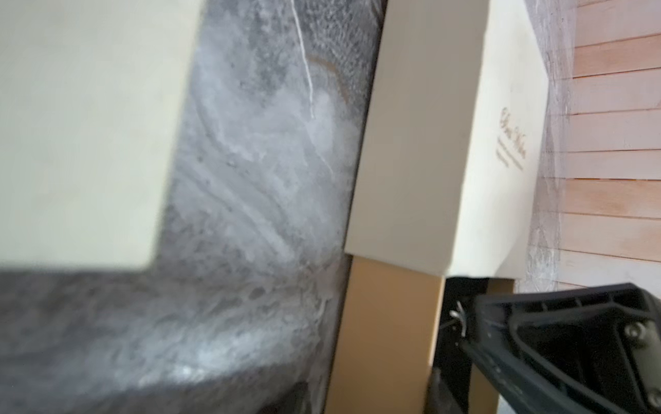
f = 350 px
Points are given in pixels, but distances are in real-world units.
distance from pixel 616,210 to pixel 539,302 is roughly 67.1 centimeters
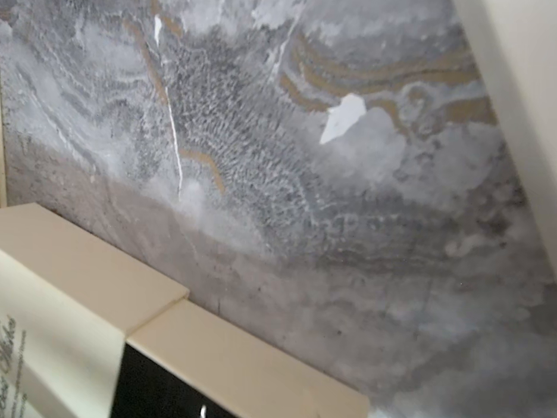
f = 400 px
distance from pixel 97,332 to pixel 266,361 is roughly 4.6 centimeters
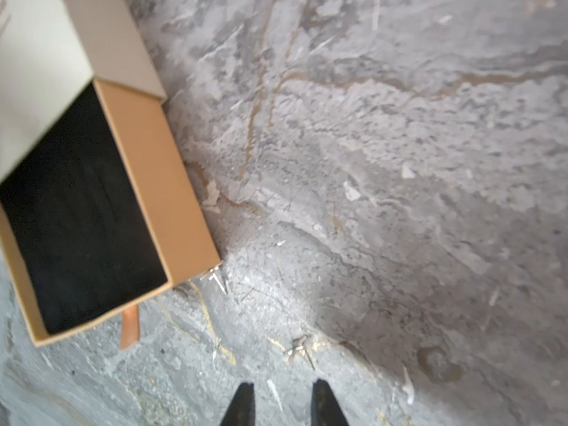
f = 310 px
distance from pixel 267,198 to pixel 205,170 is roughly 3.1 centimeters
